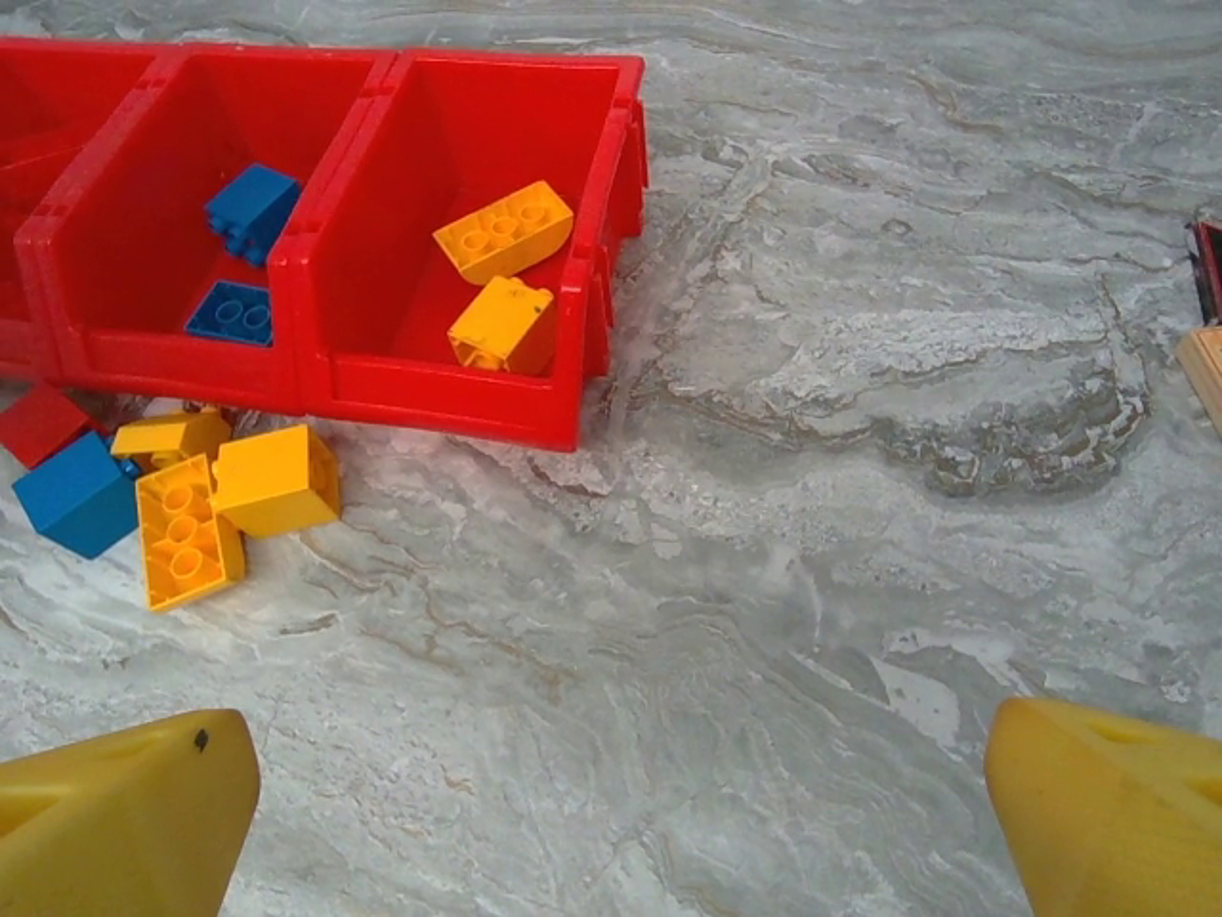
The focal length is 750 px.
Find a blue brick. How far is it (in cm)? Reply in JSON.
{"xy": [79, 497], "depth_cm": 30.5}
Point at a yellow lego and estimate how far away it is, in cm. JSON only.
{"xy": [520, 230], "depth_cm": 36.8}
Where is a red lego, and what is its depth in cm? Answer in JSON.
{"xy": [44, 419], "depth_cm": 32.7}
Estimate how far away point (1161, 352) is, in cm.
32.7
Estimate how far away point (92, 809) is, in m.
0.067
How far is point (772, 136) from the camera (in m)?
0.418
